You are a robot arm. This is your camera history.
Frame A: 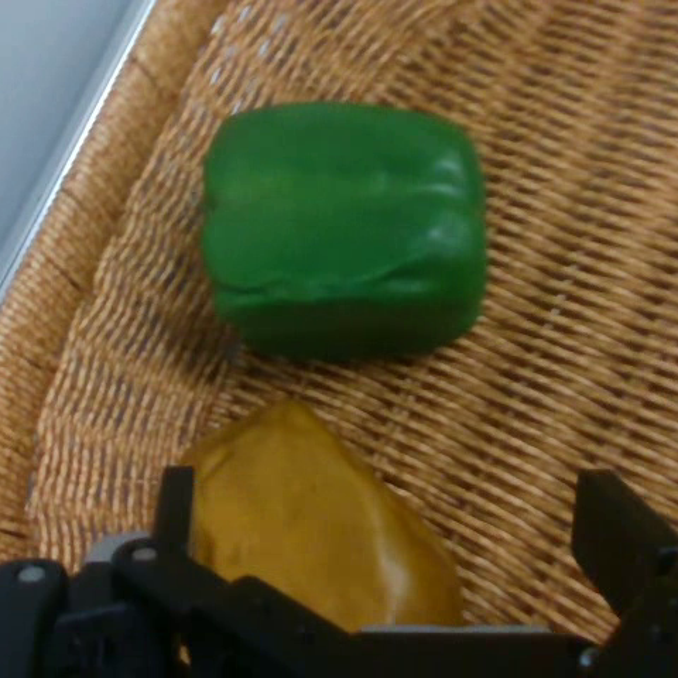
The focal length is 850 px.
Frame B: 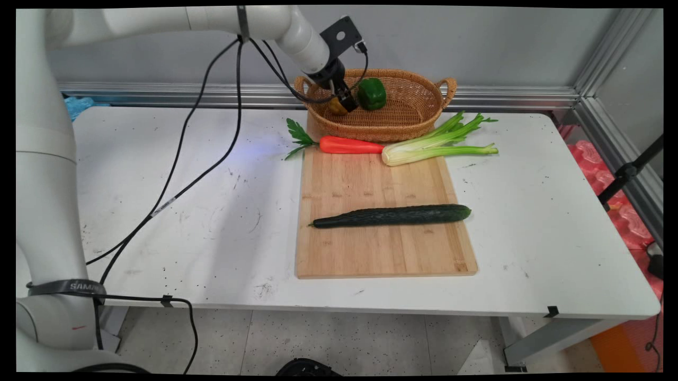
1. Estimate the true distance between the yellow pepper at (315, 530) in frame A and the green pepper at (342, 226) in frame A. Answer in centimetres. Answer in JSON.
{"answer_cm": 8.1}
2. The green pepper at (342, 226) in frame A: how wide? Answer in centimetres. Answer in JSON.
{"answer_cm": 7.8}
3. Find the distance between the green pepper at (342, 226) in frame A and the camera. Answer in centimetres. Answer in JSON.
{"answer_cm": 22.9}
